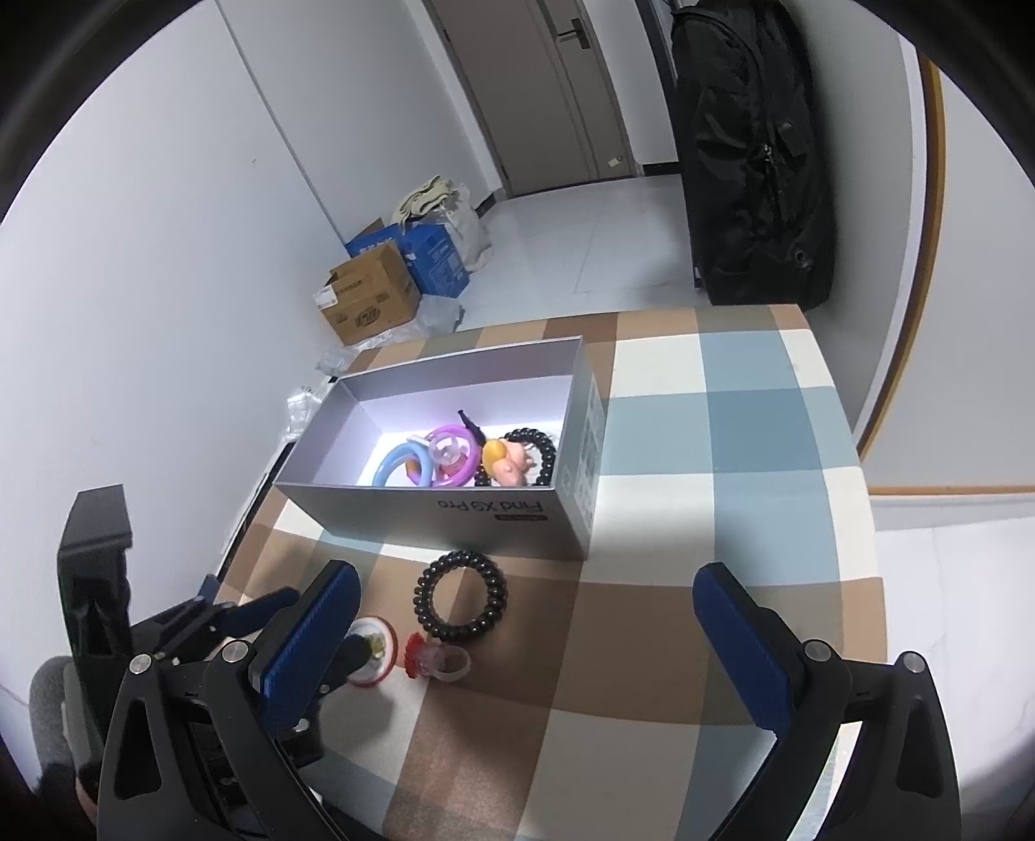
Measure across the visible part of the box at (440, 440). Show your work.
Actual span: about 11.4 cm
Opposite edges: (434, 549), (446, 355)
Span in pixels = sqrt((446 - 434)^2 + (549 - 355)^2) = 194 px
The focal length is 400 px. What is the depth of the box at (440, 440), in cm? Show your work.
Depth = focal length * actual span / span in pixels = 400 * 11.4 / 194 = 23.5 cm
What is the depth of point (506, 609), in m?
0.184
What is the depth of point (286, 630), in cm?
6.9
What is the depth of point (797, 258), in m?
0.310
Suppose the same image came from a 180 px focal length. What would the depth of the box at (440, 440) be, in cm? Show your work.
Depth = focal length * actual span / span in pixels = 180 * 11.4 / 194 = 10.6 cm
